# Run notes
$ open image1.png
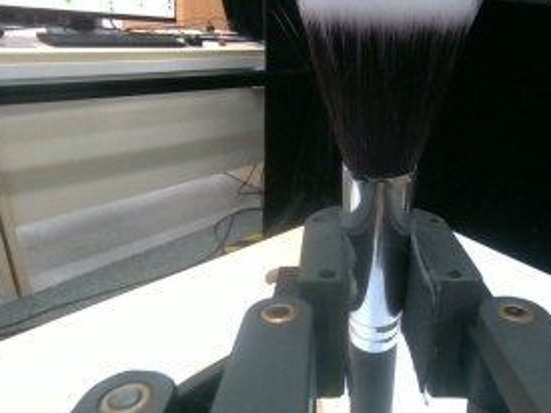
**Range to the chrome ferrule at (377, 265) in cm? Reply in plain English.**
From the viewpoint of this photo, the chrome ferrule at (377, 265) is 8.6cm away.

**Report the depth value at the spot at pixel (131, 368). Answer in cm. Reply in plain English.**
The distance from the camera to the spot at pixel (131, 368) is 36.4cm.

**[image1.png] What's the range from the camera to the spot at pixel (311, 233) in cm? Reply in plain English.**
The spot at pixel (311, 233) lies at roughly 9.2cm from the camera.

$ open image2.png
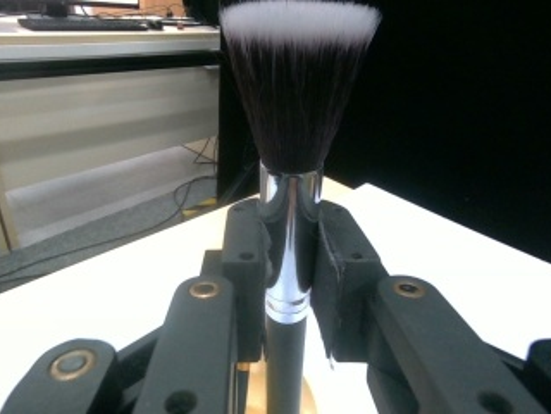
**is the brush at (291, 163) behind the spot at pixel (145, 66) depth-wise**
no

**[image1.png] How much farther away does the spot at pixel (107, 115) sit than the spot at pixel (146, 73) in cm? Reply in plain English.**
The additional distance from the camera to the spot at pixel (107, 115), beyond the spot at pixel (146, 73), is 33.9cm.

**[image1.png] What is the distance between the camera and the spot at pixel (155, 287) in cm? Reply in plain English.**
The distance from the camera to the spot at pixel (155, 287) is 48.9cm.

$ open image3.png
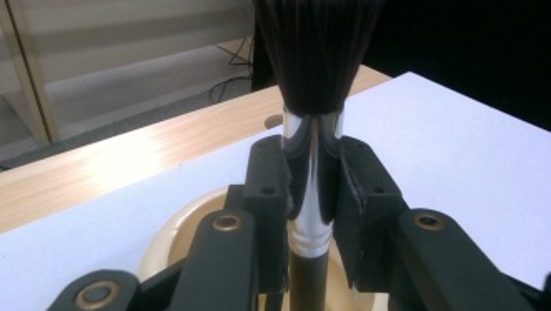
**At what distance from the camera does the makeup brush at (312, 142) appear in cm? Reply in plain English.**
From the look of it, the makeup brush at (312, 142) is 8.5cm from the camera.

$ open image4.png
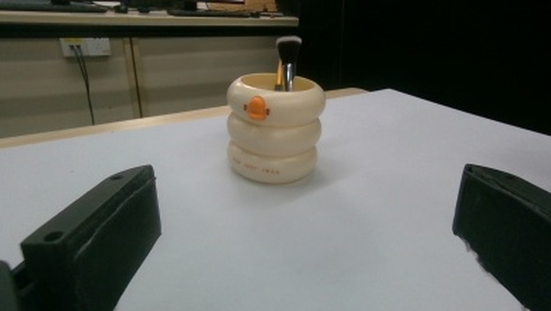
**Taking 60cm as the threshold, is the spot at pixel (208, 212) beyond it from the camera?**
no

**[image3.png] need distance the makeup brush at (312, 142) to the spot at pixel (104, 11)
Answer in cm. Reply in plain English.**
A straight line from the makeup brush at (312, 142) to the spot at pixel (104, 11) would be 140.9cm long.

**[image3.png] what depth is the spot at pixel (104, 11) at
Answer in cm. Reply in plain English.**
The distance between the lens and the spot at pixel (104, 11) is 124.8cm.

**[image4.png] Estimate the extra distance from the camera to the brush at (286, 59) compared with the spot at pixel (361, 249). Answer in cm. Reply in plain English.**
The distance from the camera to the brush at (286, 59) exceeds that to the spot at pixel (361, 249) by 9.2cm.

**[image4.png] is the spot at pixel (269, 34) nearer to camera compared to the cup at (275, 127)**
no

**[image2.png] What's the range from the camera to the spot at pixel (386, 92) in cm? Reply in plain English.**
The spot at pixel (386, 92) has a depth from the camera of 111.7cm.

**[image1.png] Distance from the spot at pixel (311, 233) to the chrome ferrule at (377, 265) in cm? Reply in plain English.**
The distance separating the chrome ferrule at (377, 265) and the spot at pixel (311, 233) is roughly 1.6cm.

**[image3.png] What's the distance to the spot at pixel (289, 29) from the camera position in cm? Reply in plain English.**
The range from the camera to the spot at pixel (289, 29) is 7.3cm.

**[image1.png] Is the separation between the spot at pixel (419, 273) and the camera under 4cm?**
no

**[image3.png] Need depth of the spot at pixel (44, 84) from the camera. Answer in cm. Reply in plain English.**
Seen from the camera, the spot at pixel (44, 84) lies at a depth of 123.4cm.

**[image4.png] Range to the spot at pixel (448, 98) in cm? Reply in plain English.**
In camera coordinates, the spot at pixel (448, 98) has a depth of 114.8cm.

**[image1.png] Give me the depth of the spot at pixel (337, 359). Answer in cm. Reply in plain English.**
The distance between the lens and the spot at pixel (337, 359) is 7.8cm.

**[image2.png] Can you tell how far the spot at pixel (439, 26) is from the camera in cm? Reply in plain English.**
The spot at pixel (439, 26) sits 98.2cm from the camera.

